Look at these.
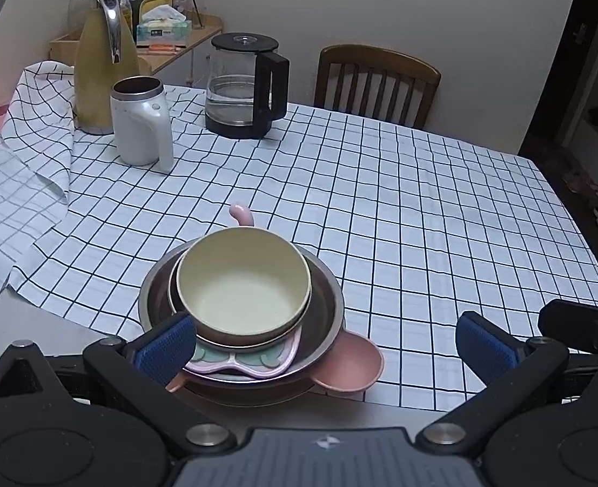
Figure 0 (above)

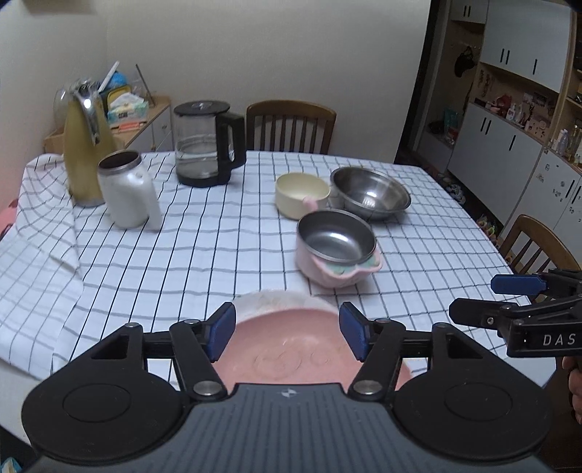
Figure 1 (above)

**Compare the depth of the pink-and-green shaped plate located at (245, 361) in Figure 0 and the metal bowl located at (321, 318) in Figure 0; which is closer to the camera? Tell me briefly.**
The pink-and-green shaped plate, I think.

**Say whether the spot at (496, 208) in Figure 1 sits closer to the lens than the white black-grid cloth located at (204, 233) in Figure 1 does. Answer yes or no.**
no

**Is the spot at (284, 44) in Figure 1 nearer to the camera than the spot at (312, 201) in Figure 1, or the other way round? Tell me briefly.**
I'd say the spot at (312, 201) in Figure 1.

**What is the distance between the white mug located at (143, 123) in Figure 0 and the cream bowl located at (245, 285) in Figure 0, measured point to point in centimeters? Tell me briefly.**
Just about 35.8 centimetres.

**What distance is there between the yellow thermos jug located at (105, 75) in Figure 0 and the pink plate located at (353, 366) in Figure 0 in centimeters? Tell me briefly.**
I'd say 63.2 centimetres.

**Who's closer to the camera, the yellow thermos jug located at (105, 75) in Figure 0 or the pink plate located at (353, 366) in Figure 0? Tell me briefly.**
That would be the pink plate.

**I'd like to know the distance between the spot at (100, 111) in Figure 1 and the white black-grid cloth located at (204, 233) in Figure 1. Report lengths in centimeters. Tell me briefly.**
They're about 36.5 centimetres apart.

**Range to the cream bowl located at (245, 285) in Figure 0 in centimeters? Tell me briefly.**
The cream bowl located at (245, 285) in Figure 0 sits about 37.2 centimetres away.

